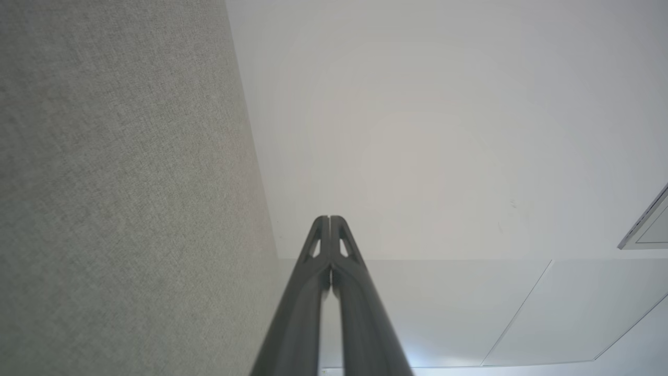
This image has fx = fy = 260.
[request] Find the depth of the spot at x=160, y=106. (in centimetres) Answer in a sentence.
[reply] The spot at x=160, y=106 is at a depth of 18.2 centimetres.
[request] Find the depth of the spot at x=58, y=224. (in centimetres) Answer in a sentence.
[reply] The spot at x=58, y=224 is at a depth of 11.6 centimetres.
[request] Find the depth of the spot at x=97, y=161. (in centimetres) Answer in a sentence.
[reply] The spot at x=97, y=161 is at a depth of 13.5 centimetres.
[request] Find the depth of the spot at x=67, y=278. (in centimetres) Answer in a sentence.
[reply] The spot at x=67, y=278 is at a depth of 11.9 centimetres.
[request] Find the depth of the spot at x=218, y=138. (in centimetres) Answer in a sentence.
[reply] The spot at x=218, y=138 is at a depth of 26.6 centimetres.
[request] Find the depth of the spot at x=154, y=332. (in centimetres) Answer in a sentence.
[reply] The spot at x=154, y=332 is at a depth of 17.2 centimetres.
